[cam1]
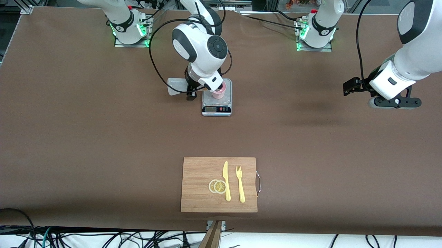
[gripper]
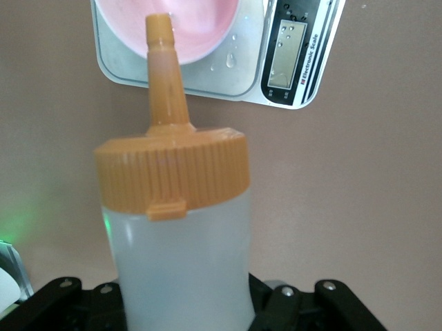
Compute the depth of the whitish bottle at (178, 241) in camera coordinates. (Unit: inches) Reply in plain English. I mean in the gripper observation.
Somewhere near 3.2 in.

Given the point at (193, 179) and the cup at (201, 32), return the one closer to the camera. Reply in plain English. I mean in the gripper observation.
It's the point at (193, 179).

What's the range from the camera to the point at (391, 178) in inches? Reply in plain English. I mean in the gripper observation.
About 11.6 in.

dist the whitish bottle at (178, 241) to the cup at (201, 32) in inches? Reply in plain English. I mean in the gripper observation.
Roughly 7.1 in.

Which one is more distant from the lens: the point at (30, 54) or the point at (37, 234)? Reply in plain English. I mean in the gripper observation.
The point at (37, 234) is more distant.

